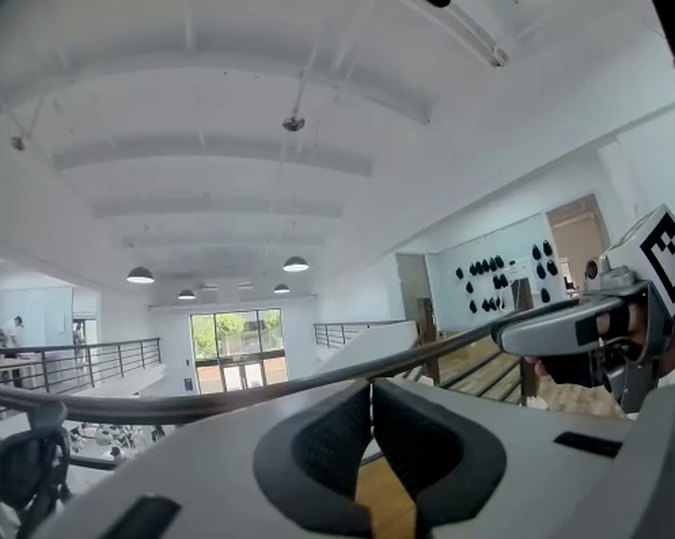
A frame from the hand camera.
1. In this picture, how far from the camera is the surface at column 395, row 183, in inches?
Roughly 117.2 in.
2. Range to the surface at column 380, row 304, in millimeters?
Roughly 3791 mm.
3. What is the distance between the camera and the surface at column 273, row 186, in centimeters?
Roughly 367.6 cm.
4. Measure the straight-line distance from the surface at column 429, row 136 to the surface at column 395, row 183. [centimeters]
Roughly 87.4 cm.
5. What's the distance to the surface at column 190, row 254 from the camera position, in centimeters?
Roughly 503.1 cm.
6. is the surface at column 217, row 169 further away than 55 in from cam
Yes.
